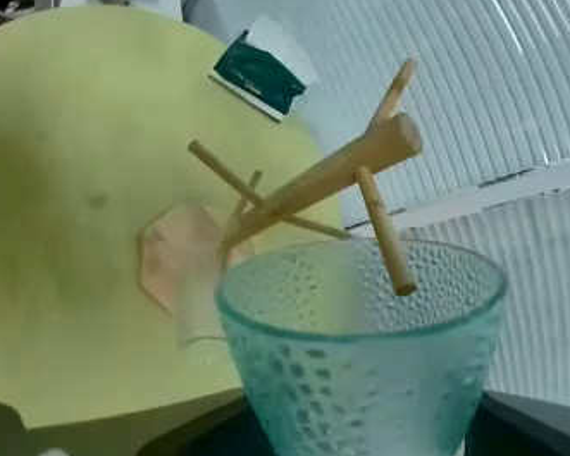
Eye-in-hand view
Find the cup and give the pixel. (353, 370)
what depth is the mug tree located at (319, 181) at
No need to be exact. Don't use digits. six inches
